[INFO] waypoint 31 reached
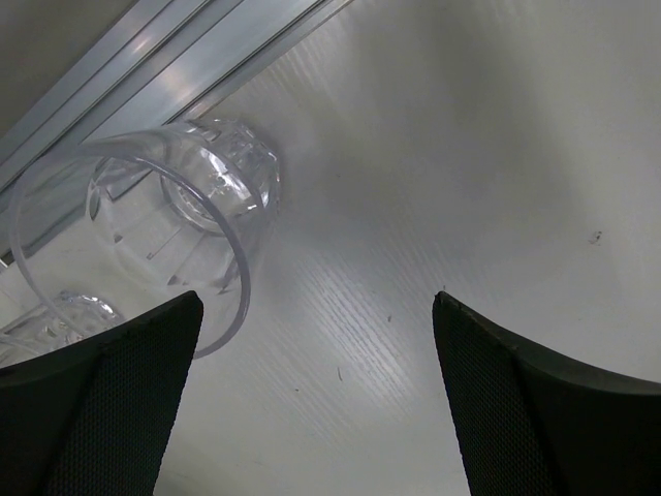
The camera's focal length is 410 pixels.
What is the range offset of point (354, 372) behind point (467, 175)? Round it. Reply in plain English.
Subtracting the depth of point (467, 175) from that of point (354, 372) gives 7 cm.
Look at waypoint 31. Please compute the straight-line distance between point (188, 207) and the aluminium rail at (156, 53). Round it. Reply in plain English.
Point (188, 207) and the aluminium rail at (156, 53) sit about 8 cm from each other.
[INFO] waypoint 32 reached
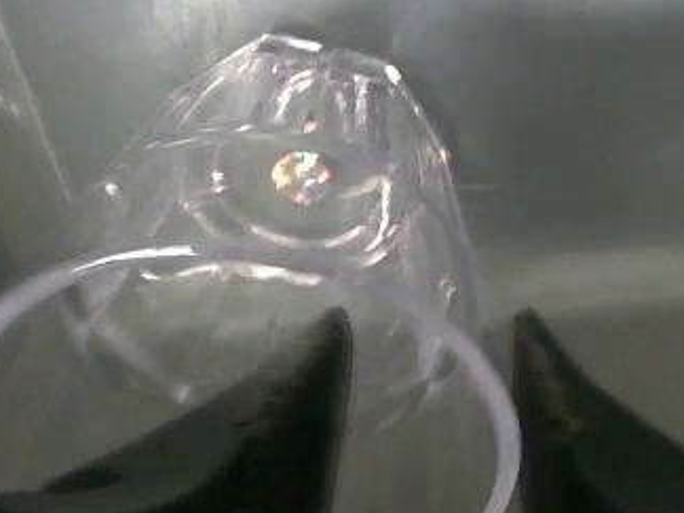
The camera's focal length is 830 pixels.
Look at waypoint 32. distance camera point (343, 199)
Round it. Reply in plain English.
Measured from the camera, point (343, 199) is 19 cm away.
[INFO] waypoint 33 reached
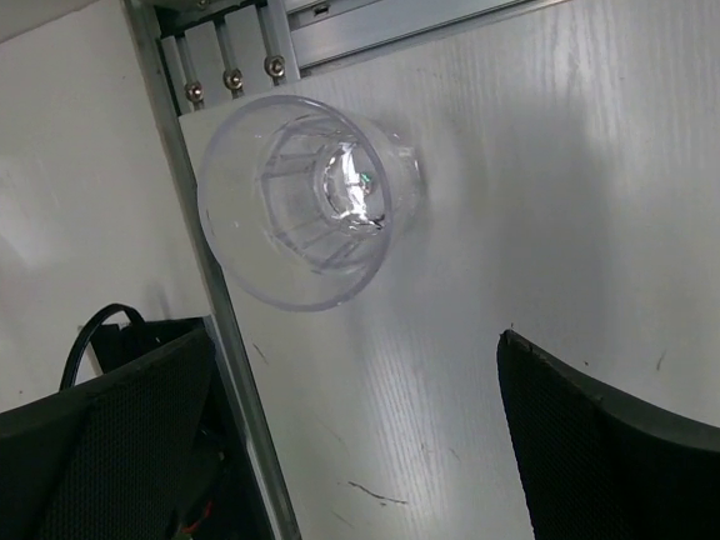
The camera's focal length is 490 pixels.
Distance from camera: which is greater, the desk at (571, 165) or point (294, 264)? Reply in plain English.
Of the desk at (571, 165) and point (294, 264), the one sitting further away is point (294, 264).
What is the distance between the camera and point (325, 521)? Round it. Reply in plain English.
In camera coordinates, point (325, 521) has a depth of 35 cm.
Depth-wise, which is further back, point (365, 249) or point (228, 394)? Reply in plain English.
Seen from the camera, of point (365, 249) and point (228, 394) the further one is point (228, 394).
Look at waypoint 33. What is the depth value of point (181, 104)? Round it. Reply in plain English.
Relative to the camera, point (181, 104) sits at a depth of 31 cm.
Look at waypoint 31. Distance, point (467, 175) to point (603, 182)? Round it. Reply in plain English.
Between point (467, 175) and point (603, 182), the distance is 6 cm.
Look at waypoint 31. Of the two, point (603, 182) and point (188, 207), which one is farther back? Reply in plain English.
Between point (603, 182) and point (188, 207), the greater distance from the camera belongs to point (188, 207).
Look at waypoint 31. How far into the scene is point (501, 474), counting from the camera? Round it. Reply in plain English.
The distance from the camera to point (501, 474) is 9 cm.
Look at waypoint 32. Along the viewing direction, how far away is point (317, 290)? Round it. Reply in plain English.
The camera sees point (317, 290) at a depth of 20 cm.
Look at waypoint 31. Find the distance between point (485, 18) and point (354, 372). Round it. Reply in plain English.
Point (354, 372) lies at a distance from point (485, 18) of about 21 cm.
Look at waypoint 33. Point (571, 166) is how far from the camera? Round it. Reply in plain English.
The z-distance from the camera to point (571, 166) is 23 cm.
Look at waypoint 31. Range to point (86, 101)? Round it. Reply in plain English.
Point (86, 101) appears at a camera distance of 20 cm.
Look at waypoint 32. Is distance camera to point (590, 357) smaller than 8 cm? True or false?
false
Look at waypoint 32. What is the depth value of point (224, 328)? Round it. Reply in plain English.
The distance between the camera and point (224, 328) comes out to 21 cm.
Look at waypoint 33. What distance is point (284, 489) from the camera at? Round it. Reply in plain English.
In camera coordinates, point (284, 489) has a depth of 36 cm.
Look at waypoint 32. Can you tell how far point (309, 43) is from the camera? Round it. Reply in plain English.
Point (309, 43) has a depth from the camera of 19 cm.
